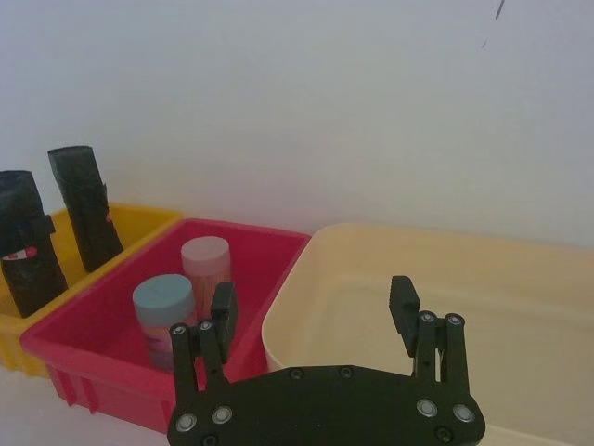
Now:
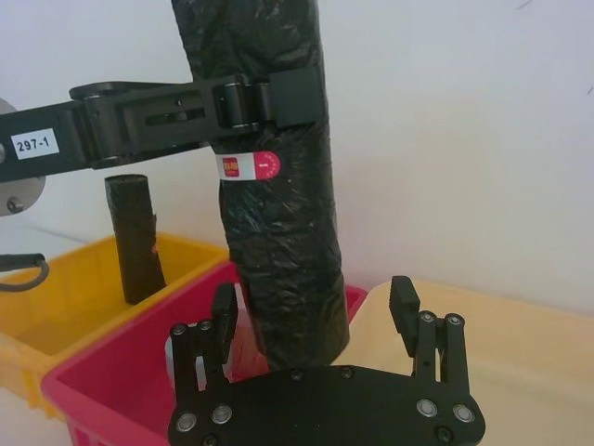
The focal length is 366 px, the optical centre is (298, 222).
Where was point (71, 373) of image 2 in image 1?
[46, 330]
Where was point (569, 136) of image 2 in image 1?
[469, 88]
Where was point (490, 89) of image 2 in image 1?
[403, 48]
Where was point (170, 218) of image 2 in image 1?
[120, 187]
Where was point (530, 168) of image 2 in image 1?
[440, 118]
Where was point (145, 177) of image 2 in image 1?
[89, 148]
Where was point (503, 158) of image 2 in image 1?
[418, 110]
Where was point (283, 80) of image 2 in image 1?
moved
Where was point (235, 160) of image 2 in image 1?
moved
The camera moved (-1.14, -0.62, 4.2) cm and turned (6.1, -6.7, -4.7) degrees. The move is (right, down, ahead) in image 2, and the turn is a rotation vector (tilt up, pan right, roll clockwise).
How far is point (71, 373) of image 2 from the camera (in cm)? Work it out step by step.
Match in image 1: (46, 330)
Lens distortion: small
Without the rotation = (46, 330) rotated by (-6.1, 6.7, 4.7) degrees = (89, 346)
Parallax in y = 346 - 373 = -27 px
Pixels from centre = 346 - 222 = 124 px
Depth = (focal length * move down - pixels from centre * move ahead) / parallax = (366 * (-0.62) - 124 * 4.2) / (-27) = (-226.92 - 520.8) / (-27) = -747.72 / (-27) = 27.7 cm
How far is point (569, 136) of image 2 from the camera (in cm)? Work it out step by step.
Match in image 1: (469, 88)
Lens distortion: small
Without the rotation = (469, 88) rotated by (-6.1, 6.7, 4.7) degrees = (527, 140)
Parallax in x = 527 - 569 = -42 px
Pixels from centre = 527 - 298 = 229 px
Depth = (focal length * move right - pixels from centre * move ahead) / parallax = (366 * (-1.14) - 229 * 4.2) / (-42) = (-417.24 - 961.8) / (-42) = -1379.04 / (-42) = 32.8 cm
